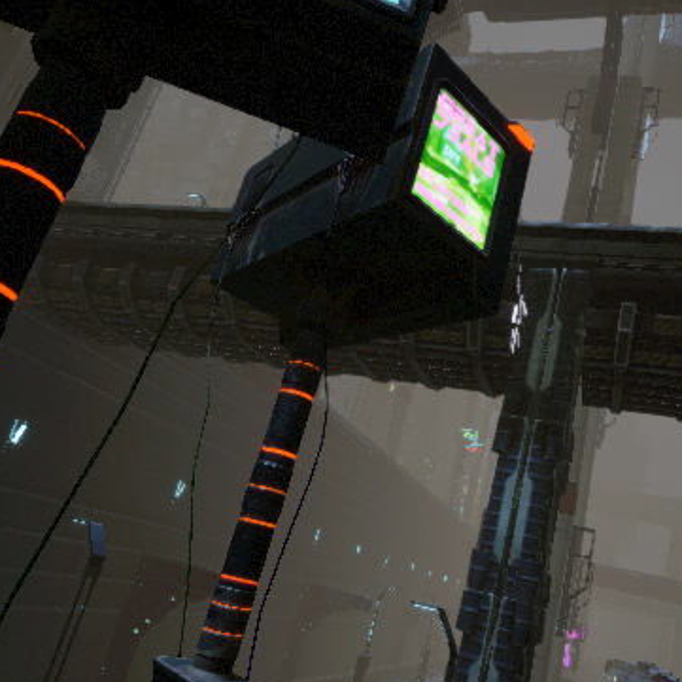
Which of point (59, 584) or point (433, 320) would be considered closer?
point (433, 320)

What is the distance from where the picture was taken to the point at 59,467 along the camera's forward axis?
57.8ft

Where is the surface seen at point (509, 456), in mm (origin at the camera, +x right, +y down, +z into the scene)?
(2893, 1992, 9890)

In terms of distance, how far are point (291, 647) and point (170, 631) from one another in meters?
9.39

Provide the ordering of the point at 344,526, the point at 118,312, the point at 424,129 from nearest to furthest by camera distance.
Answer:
the point at 424,129 < the point at 118,312 < the point at 344,526

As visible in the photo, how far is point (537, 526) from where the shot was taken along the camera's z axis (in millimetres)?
9227

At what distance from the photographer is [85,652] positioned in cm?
1875

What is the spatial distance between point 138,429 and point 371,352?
10.2 metres

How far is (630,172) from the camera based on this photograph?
108ft

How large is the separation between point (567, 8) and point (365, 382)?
1475 inches

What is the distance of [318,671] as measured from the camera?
108 ft

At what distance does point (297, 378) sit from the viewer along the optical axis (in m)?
4.59

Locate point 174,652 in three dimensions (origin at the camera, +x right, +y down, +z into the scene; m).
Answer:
(-5.99, 11.52, 22.26)

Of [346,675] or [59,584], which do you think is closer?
[59,584]

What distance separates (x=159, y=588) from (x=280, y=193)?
17.6 metres

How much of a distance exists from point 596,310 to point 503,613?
5.30 m

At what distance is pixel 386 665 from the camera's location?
42.2 m

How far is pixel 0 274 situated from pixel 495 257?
2.98 metres

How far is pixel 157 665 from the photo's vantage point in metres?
4.09

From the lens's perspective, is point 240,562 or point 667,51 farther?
point 667,51

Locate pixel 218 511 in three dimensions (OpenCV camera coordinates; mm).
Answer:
(-4635, 6720, 23905)

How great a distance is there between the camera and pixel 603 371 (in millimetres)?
10210

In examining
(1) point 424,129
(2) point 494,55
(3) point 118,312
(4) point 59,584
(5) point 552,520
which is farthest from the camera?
(2) point 494,55
